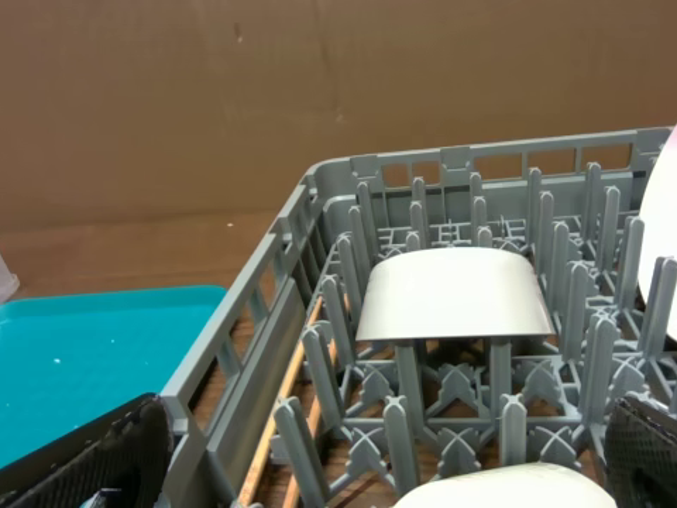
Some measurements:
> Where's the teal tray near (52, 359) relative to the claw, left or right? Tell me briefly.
left
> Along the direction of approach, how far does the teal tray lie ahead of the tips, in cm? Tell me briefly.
26.4 cm forward.
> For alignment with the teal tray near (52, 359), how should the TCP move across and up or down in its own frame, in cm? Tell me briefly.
Go 30.7 cm left and 19.1 cm down.
